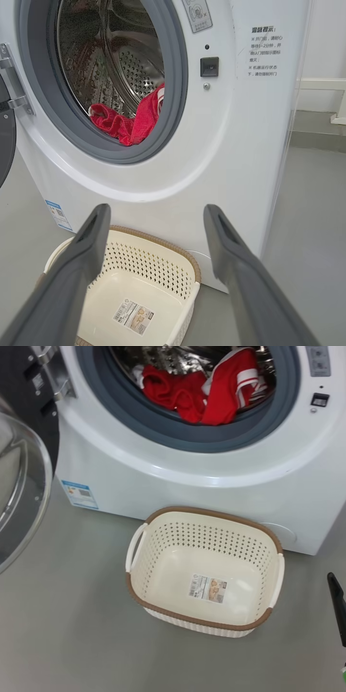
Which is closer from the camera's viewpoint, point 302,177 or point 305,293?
point 305,293

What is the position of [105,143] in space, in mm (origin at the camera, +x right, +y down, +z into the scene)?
(-144, -65, 493)

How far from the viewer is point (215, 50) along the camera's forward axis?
28.2 centimetres

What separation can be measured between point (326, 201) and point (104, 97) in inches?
29.06

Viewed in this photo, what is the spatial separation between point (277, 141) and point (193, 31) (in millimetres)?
163

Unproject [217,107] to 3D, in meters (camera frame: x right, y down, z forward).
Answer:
(0.057, -0.086, 0.316)

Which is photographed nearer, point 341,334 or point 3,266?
point 341,334

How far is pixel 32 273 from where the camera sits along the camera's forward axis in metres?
0.617

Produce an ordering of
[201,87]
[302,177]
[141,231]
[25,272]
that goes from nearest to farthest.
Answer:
[201,87], [141,231], [25,272], [302,177]

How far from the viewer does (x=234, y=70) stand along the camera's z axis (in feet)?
0.905

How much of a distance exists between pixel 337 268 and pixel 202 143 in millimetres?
480

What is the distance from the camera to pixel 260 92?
27.0cm

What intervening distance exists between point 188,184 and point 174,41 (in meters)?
0.208

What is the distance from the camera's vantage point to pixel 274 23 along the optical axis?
0.231 m

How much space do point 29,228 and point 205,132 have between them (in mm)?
738

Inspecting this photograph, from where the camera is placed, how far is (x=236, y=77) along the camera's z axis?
0.271 m

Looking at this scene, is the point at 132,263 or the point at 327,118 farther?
the point at 327,118

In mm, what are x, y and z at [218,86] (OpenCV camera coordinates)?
(57, -108, 301)

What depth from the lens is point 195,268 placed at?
42.8cm

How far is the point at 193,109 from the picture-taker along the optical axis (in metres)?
0.336

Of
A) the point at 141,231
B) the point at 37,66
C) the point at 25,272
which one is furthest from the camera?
the point at 25,272

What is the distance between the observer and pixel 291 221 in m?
0.706

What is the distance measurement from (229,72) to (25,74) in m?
0.403
